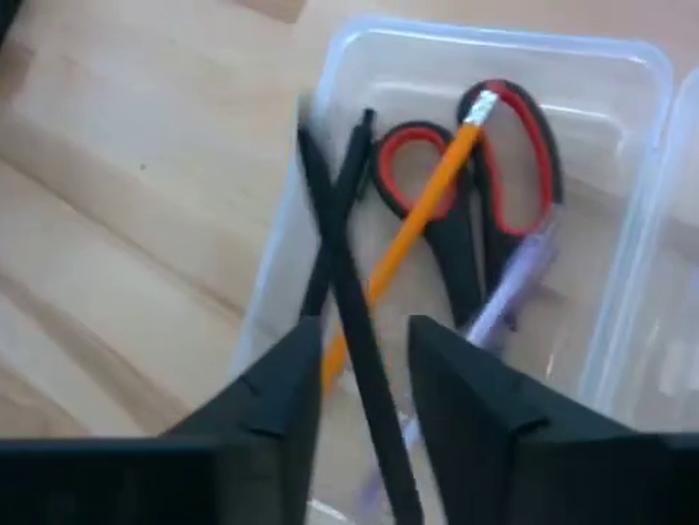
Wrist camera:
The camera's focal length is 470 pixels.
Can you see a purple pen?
Yes.
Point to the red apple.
No red apple in view.
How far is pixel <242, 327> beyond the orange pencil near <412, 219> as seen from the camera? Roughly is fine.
37 mm.
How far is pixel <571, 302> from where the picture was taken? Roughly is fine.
197 mm.
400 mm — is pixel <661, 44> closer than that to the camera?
Yes.
